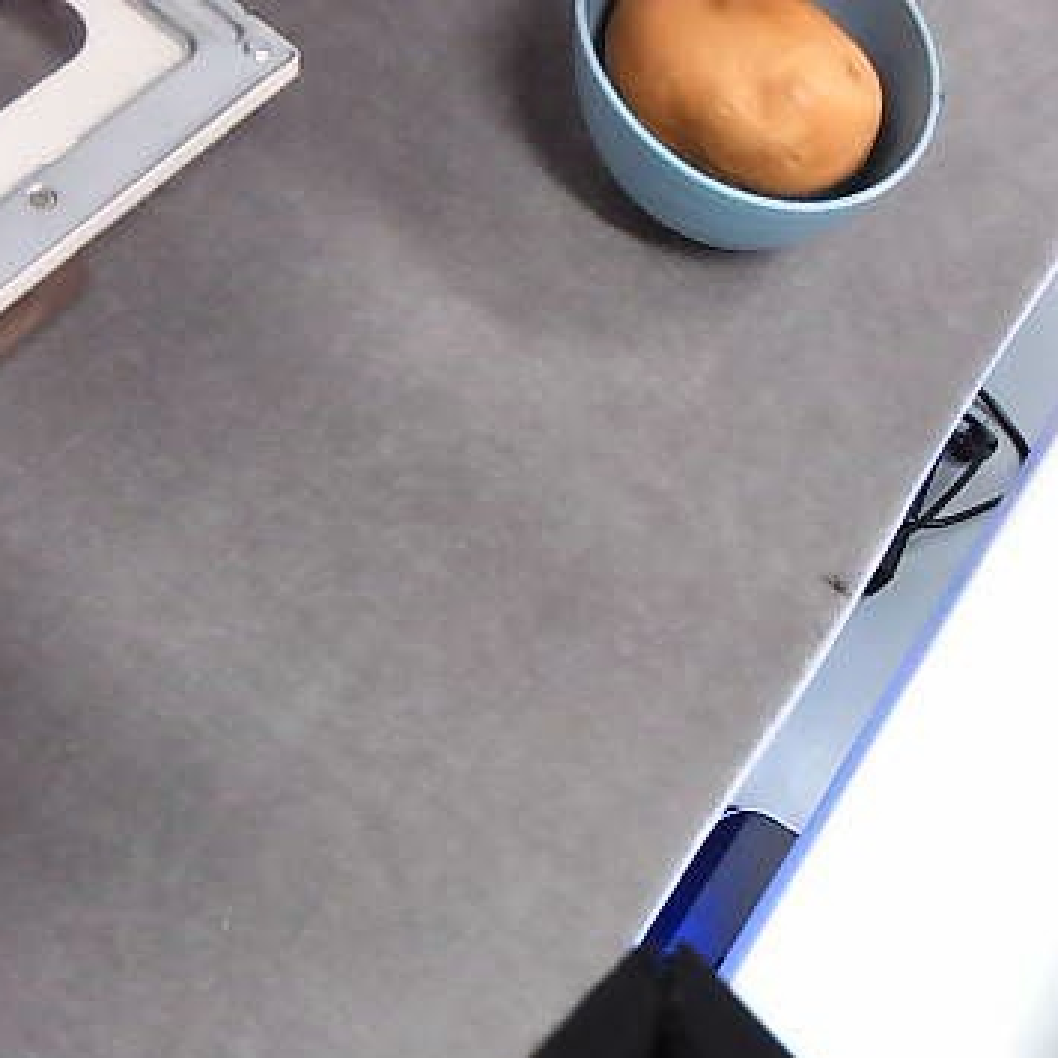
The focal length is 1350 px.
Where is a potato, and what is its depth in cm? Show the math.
Location: (752, 90)
Opposite edges: (624, 98), (880, 98)
Apparent size = 880 - 624 = 256 px
True size ≈ 8.0 cm
Distance from the camera = focal length × true size / apparent size = 1350 × 8.0 / 256 = 42.2 cm
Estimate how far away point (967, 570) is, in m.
0.458
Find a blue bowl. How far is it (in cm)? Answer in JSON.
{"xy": [675, 192], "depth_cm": 41.8}
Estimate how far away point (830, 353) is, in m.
0.463
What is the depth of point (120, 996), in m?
0.348
